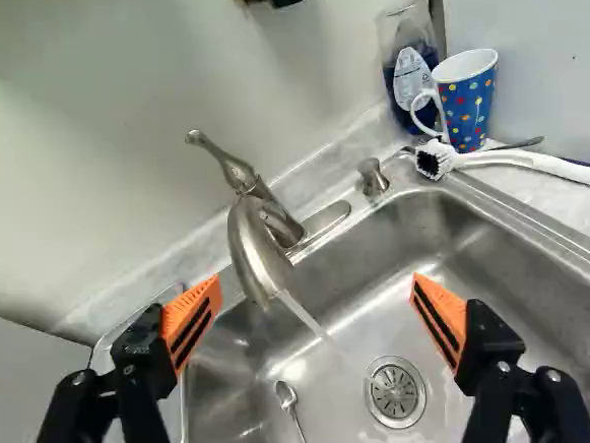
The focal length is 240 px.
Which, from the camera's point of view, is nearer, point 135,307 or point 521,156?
point 521,156

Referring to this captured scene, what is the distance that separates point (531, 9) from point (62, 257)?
80.7 centimetres

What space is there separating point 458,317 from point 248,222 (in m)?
0.186

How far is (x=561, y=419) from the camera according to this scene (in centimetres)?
7.4

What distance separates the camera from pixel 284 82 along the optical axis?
0.422 meters

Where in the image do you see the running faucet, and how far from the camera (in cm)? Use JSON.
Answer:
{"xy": [256, 244], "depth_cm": 22.6}

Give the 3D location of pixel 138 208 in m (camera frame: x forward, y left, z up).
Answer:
(0.467, 0.285, 0.023)

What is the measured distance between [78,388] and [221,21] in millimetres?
434

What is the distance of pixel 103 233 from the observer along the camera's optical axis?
47.1cm

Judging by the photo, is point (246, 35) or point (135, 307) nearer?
point (246, 35)

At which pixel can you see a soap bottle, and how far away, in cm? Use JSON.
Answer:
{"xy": [410, 78], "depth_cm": 40.1}

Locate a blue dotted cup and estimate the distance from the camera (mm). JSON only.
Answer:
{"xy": [468, 101], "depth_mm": 344}

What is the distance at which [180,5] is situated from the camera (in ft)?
1.091

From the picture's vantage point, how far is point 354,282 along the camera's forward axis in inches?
20.27

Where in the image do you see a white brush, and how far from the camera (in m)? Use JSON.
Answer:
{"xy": [549, 165], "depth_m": 0.307}

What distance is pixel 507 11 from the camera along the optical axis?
0.286m

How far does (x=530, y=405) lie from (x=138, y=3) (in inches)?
20.45

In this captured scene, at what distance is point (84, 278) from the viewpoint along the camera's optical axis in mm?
508

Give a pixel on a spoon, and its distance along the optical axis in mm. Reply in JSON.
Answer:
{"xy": [287, 395], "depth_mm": 493}

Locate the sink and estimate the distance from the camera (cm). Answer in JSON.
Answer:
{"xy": [494, 277], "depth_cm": 39.3}

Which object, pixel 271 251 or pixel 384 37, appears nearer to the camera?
pixel 271 251

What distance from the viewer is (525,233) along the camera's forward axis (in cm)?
29.1

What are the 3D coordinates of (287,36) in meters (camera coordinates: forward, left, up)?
(0.386, 0.010, 0.292)
